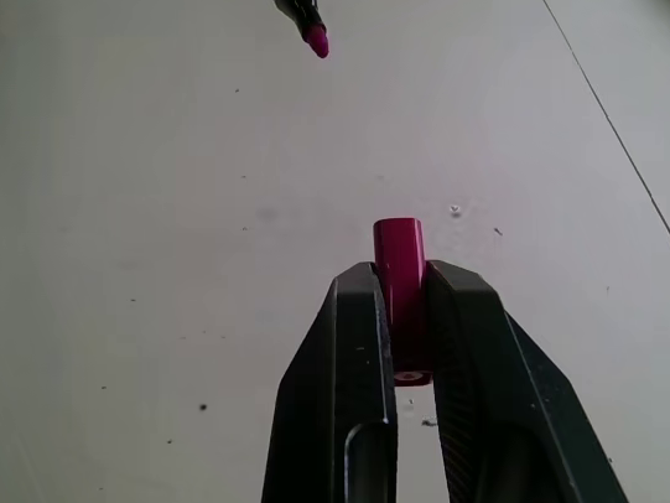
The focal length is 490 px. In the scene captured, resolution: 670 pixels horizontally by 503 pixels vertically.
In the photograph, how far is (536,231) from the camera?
216mm

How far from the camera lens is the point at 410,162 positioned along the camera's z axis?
0.213 metres

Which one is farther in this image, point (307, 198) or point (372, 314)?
point (307, 198)

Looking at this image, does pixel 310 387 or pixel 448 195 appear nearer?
pixel 310 387

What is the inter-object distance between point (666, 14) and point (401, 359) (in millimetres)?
389

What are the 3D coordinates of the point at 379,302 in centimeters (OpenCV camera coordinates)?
(0.7, 0.8, 7.8)

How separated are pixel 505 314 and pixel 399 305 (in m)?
0.022

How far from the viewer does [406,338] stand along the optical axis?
0.283 feet

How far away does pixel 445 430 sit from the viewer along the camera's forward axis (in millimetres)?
76

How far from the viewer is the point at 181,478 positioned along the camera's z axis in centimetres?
13.5

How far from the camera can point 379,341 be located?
0.068 meters

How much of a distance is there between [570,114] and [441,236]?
12.3 centimetres

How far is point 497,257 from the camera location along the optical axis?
0.666 feet

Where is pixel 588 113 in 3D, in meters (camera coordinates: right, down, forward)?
(0.139, -0.076, 0.267)

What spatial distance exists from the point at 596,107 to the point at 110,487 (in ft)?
0.948

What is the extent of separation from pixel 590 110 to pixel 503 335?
0.811ft

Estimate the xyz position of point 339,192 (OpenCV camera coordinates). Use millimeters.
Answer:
(2, -24, 197)

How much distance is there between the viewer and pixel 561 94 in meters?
0.268

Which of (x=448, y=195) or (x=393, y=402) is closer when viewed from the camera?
(x=393, y=402)

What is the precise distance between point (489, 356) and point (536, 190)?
182 millimetres

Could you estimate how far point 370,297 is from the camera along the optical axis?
0.077 metres
